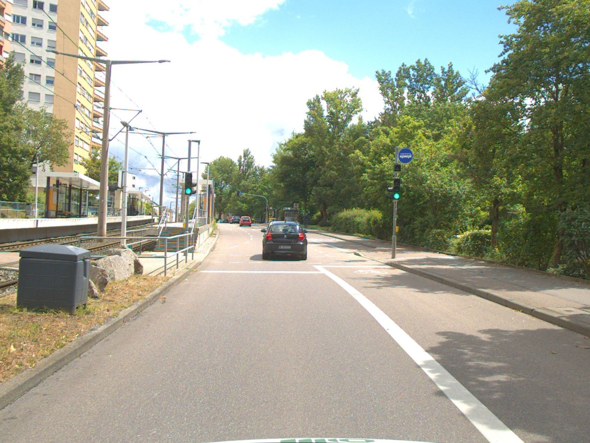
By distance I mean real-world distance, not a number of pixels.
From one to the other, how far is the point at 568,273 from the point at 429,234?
47.7ft

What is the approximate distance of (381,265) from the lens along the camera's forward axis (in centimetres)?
2017

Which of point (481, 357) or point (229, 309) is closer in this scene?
point (481, 357)

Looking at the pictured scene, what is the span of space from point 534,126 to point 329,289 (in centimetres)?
753

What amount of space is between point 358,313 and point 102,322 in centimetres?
402

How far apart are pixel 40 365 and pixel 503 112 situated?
13.9 m

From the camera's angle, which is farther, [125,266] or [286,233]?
[286,233]

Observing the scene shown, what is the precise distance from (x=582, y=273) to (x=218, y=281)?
9.43 metres

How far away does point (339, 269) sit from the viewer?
60.7 feet

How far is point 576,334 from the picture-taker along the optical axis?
8.25 meters

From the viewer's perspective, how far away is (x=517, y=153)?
1591 cm

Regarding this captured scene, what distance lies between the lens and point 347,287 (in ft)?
44.4

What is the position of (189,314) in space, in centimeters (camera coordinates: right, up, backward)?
(-168, -141, -945)

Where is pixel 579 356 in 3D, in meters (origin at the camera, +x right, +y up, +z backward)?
(3.28, -1.48, -6.89)

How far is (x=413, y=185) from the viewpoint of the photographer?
30.7 m

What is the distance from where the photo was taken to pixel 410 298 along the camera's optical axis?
462 inches

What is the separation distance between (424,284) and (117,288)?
286 inches

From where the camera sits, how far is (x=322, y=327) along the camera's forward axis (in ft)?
27.9

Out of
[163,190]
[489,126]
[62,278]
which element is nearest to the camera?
[62,278]

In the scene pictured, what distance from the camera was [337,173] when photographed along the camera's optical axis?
6703 centimetres

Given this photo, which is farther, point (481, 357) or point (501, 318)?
point (501, 318)

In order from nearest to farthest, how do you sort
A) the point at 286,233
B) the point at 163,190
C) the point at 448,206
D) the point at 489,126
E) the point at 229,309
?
the point at 229,309
the point at 489,126
the point at 286,233
the point at 448,206
the point at 163,190

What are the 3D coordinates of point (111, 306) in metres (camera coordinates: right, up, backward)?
(-2.82, -1.25, -9.15)
